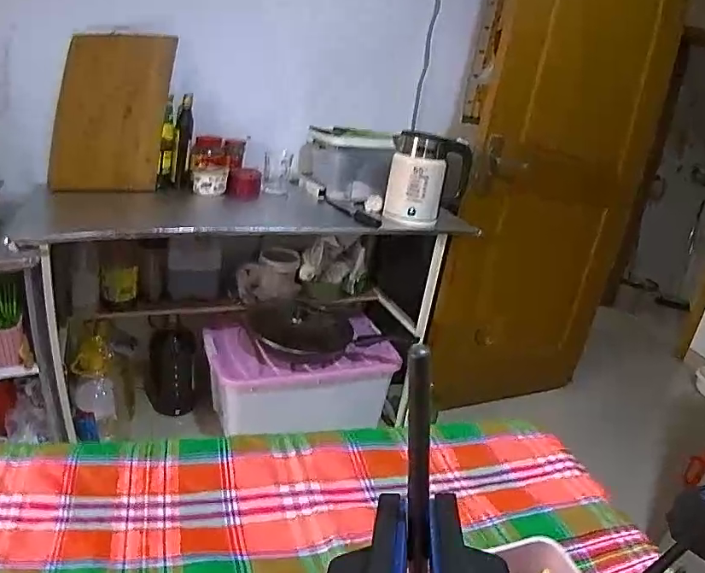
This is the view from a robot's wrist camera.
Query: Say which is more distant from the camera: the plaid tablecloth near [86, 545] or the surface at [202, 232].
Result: surface at [202, 232]
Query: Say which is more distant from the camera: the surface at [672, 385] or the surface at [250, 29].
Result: surface at [672, 385]
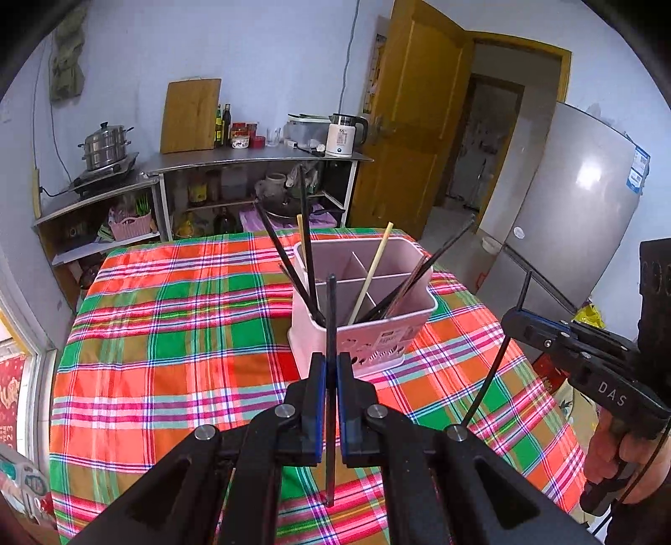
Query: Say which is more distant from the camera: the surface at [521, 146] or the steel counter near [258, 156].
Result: surface at [521, 146]
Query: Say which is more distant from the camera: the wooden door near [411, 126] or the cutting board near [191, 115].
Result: wooden door
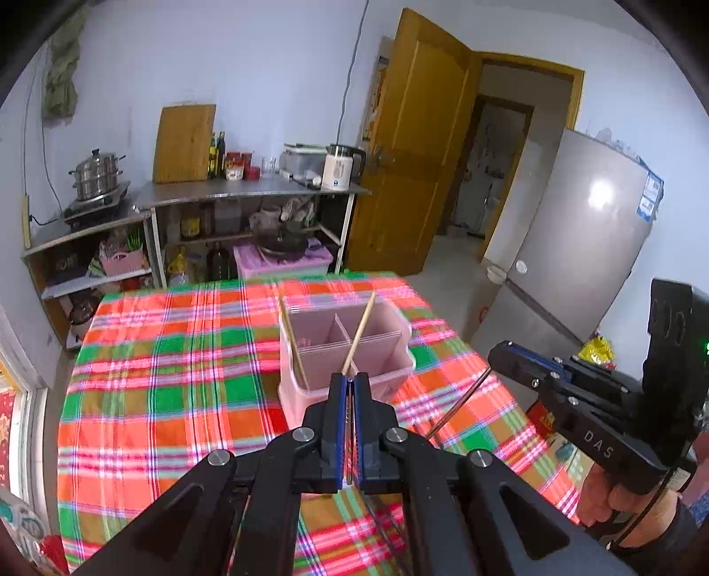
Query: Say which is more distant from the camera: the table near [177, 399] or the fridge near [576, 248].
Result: fridge
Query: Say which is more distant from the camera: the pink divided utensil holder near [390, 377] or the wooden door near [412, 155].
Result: wooden door
